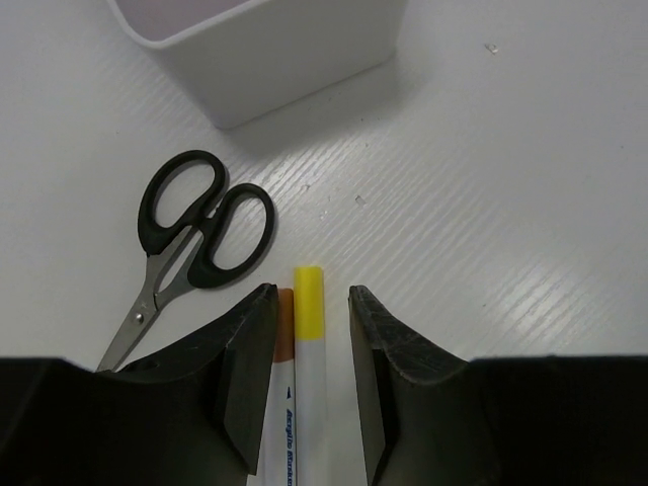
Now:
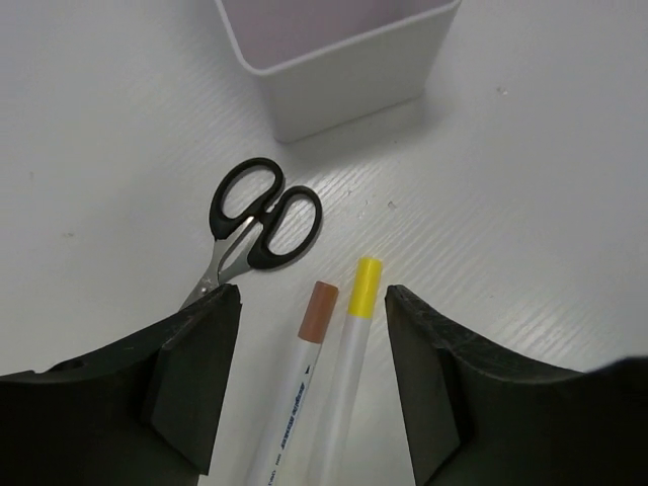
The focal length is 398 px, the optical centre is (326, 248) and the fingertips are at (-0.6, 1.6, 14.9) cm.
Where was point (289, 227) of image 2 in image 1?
[236, 234]
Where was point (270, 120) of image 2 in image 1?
[200, 104]
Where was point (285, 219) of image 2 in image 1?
[231, 224]
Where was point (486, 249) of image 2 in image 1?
[474, 247]
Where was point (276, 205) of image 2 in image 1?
[218, 208]
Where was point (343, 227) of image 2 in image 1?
[302, 230]
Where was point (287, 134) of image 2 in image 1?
[224, 119]
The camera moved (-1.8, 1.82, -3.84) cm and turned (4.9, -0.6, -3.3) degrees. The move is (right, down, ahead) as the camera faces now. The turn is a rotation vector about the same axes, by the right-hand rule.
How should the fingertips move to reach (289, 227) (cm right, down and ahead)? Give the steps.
Same point in image 1: (236, 234)
Lens distortion: small
Corrected for the turn = (236, 234) rotated by (-4.9, 0.6, 3.3) degrees = (240, 263)
Parallax in x = 240 - 289 = -49 px
Pixels from centre = 240 - 326 = -86 px
Depth = (focal length · move right - pixels from centre · move ahead) / parallax = (398 · (-1.8) - (-86) · (-3.84)) / (-49) = (-716.4 - 330.24) / (-49) = -1046.64 / (-49) = 21.4 cm
Right of the camera = (x - centre x) · depth / focal length = (289 - 326) · 21.4 / 398 = -2.0 cm
Down from the camera = (y - centre y) · depth / focal length = (227 - 248) · 21.4 / 398 = -1.1 cm
From the fingertips = (right, down, depth) - fingertips = (-2.0, -1.1, 21.4) - (-0.6, 1.6, 14.9) = (-1.4, -2.7, 6.5) cm
Between the fingers? no
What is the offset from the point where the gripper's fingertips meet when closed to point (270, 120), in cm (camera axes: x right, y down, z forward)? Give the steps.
Same point in image 1: (200, 104)
Lens distortion: small
Corrected for the turn = (200, 104) rotated by (-4.9, 0.6, 3.3) degrees = (215, 135)
Parallax in x = 215 - 270 = -55 px
Pixels from centre = 215 - 326 = -111 px
Depth = (focal length · move right - pixels from centre · move ahead) / parallax = (398 · (-1.8) - (-111) · (-3.84)) / (-55) = (-716.4 - 426.24) / (-55) = -1142.64 / (-55) = 20.8 cm
Right of the camera = (x - centre x) · depth / focal length = (270 - 326) · 20.8 / 398 = -2.9 cm
Down from the camera = (y - centre y) · depth / focal length = (120 - 248) · 20.8 / 398 = -6.7 cm
From the fingertips = (right, down, depth) - fingertips = (-2.9, -6.7, 20.8) - (-0.6, 1.6, 14.9) = (-2.3, -8.3, 5.9) cm
Between the fingers? no
